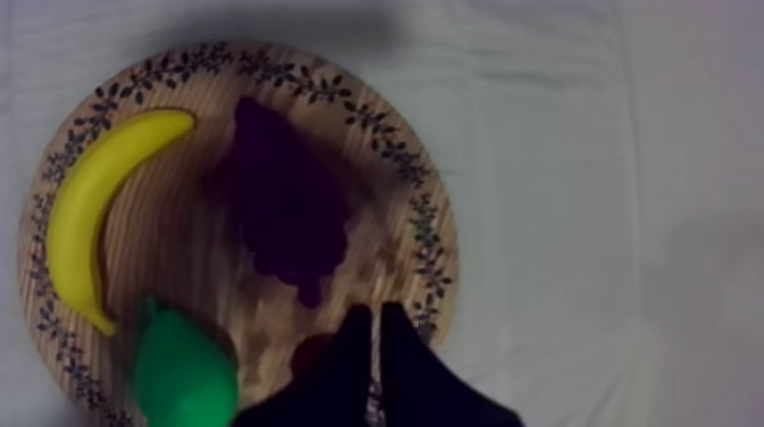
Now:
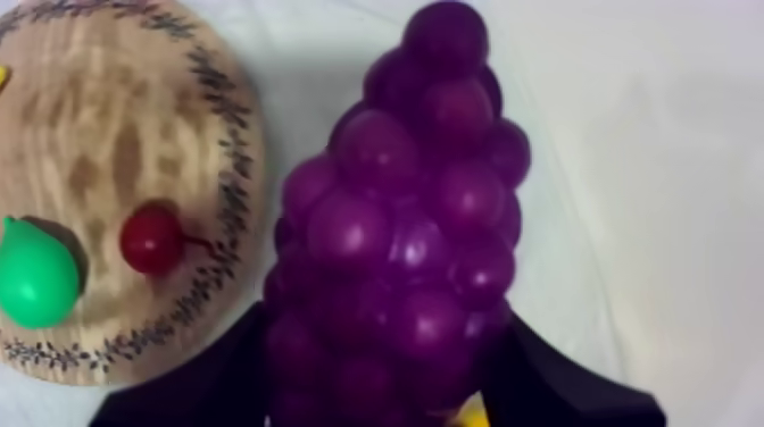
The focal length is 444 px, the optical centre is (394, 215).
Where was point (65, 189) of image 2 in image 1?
[233, 290]
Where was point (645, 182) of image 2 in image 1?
[691, 408]
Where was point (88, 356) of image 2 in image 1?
out of view
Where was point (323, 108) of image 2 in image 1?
[504, 292]
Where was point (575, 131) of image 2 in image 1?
[659, 349]
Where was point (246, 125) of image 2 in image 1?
[444, 296]
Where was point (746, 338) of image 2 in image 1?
out of view
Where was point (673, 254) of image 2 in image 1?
out of view
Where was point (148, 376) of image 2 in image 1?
out of view
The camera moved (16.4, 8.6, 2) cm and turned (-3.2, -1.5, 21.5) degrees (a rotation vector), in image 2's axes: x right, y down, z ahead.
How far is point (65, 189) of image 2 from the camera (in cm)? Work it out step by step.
Same point in image 1: (233, 290)
Lens distortion: too large to triangulate
Depth by eye ~ 25.4 cm
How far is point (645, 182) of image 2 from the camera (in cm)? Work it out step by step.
Same point in image 1: (691, 408)
Lens distortion: too large to triangulate
Depth by eye ~ 34.8 cm
